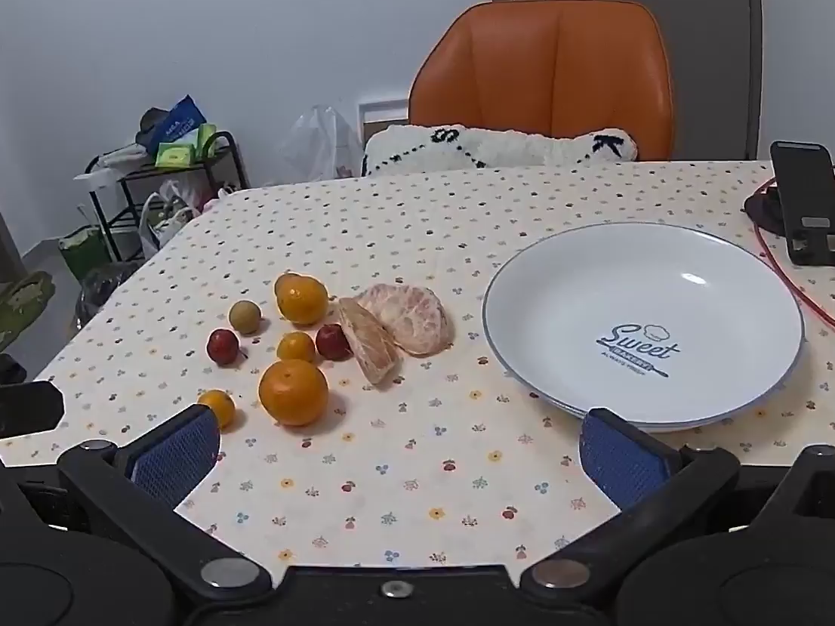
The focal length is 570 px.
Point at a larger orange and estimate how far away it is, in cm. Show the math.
Location: (294, 392)
Edges: (258, 393), (328, 393)
Apparent span = 328 - 258 = 70 px
Physical span ≈ 4.3 cm
Distance = focal length · physical span / apparent span = 570 · 4.3 / 70 = 35.0 cm
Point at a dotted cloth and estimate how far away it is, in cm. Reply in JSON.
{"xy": [441, 467], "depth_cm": 29.7}
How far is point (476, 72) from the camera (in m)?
0.943
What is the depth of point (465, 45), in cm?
94.0
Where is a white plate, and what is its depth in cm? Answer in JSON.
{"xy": [667, 327], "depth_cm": 34.9}
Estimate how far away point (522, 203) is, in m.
0.552
